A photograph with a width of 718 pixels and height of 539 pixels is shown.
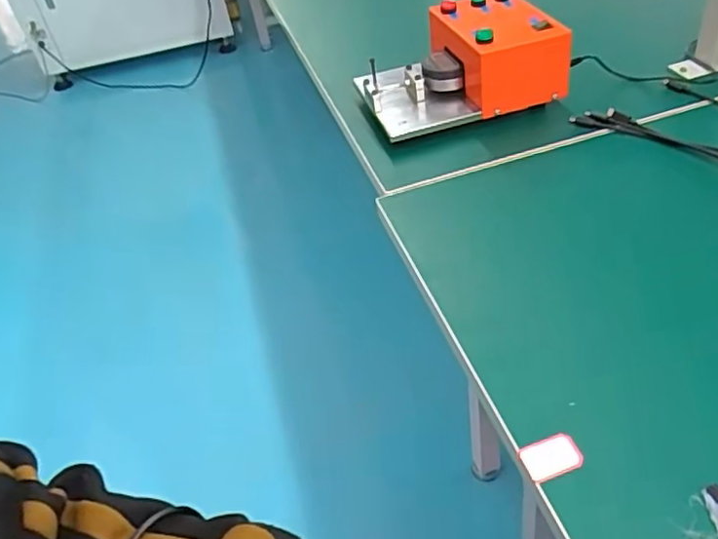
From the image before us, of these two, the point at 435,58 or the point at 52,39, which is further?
the point at 52,39

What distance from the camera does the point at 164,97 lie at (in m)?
2.723

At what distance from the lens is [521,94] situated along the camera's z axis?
0.652 meters

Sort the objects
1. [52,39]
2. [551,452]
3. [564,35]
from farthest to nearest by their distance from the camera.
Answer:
1. [52,39]
2. [564,35]
3. [551,452]

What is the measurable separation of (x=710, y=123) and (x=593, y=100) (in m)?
0.130

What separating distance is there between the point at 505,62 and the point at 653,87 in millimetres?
201

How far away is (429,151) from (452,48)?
0.135m

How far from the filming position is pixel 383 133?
0.677m

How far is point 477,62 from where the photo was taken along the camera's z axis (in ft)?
2.140

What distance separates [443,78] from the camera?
678 mm

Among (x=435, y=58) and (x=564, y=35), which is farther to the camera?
(x=435, y=58)

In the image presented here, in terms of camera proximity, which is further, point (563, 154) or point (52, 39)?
point (52, 39)

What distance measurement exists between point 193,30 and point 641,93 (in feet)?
7.752

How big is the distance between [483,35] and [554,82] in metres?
0.090

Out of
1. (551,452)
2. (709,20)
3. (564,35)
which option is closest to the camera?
(551,452)

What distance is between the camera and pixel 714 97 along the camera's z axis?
2.176 feet

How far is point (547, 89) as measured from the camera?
64.7cm

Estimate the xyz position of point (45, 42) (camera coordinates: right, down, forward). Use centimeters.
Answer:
(-121.8, -89.4, 254.1)

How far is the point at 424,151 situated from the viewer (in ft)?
2.146

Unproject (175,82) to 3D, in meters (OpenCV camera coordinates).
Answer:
(-0.763, -0.793, 2.690)

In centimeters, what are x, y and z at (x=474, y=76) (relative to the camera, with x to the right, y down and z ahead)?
(12.8, -21.2, 67.0)

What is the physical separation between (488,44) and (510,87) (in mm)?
51

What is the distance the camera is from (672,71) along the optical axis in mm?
700
